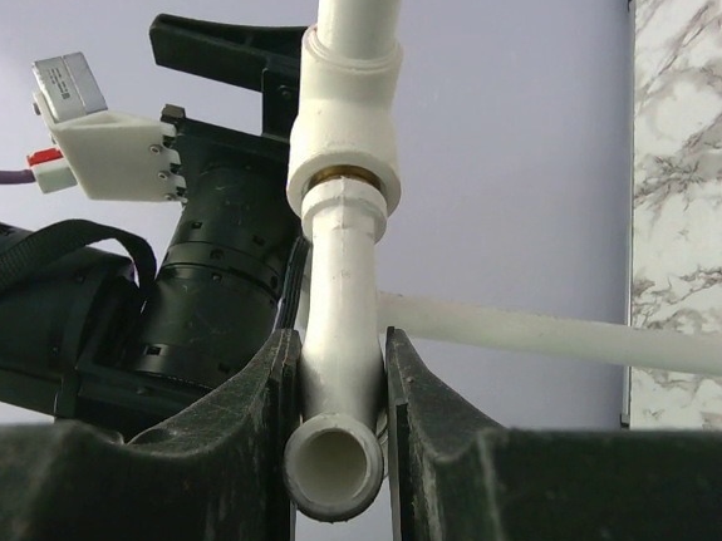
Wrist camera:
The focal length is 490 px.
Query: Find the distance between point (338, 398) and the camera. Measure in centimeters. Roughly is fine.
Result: 11 centimeters
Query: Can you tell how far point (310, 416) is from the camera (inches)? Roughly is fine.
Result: 4 inches
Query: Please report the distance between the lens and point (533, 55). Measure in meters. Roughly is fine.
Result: 0.71 meters
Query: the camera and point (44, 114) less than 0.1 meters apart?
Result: no
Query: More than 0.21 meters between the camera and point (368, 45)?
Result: no
